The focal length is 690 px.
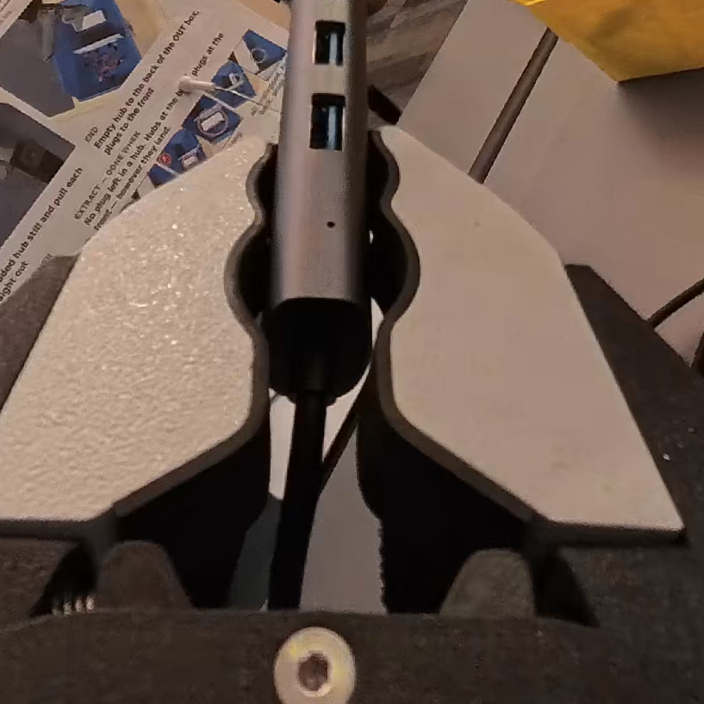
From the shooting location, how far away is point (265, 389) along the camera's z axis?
0.253 feet

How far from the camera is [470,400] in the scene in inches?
3.11

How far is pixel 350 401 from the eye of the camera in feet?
1.663

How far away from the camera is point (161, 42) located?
421 millimetres

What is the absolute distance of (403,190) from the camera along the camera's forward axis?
10.6cm

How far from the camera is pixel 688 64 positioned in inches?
15.66

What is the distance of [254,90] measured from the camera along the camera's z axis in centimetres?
43.1

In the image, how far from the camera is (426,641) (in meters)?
0.058

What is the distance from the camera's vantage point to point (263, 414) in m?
0.076
